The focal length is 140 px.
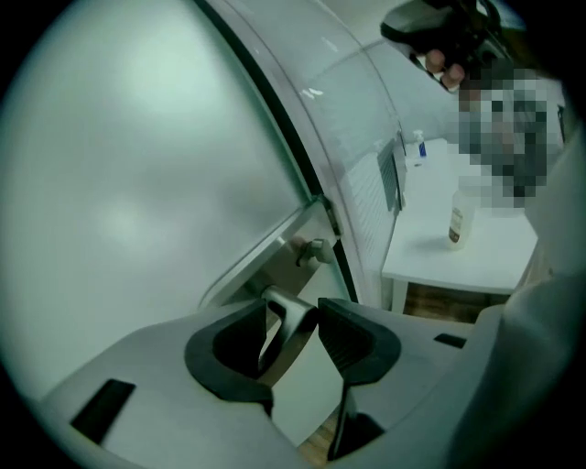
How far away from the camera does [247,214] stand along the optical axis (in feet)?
0.406

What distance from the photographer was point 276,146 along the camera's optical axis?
0.456ft

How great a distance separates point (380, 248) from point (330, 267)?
0.240 meters

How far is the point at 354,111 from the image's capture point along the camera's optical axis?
0.890 ft

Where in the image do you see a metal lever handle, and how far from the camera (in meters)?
(280, 334), 0.093 meters

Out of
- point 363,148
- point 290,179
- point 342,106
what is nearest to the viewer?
point 290,179

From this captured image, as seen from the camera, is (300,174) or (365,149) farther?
(365,149)

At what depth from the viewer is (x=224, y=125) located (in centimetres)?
10.1

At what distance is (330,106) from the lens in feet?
0.647

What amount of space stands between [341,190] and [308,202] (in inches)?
2.11

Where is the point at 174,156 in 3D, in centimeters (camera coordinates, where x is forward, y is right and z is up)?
(7.8, -9.2, 5.8)

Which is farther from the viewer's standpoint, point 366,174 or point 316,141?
point 366,174

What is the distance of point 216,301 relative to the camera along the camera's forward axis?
4.29 inches

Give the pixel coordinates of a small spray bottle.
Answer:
(421, 147)

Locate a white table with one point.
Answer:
(485, 260)

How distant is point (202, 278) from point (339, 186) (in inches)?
7.26

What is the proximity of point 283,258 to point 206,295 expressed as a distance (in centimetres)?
8.4

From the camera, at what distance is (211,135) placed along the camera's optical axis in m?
0.095

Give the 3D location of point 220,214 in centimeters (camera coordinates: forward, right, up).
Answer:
(10.7, -6.1, 1.4)

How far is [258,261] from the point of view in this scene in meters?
0.126

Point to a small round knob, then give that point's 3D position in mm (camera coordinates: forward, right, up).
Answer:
(313, 249), at (147, 21, -19)
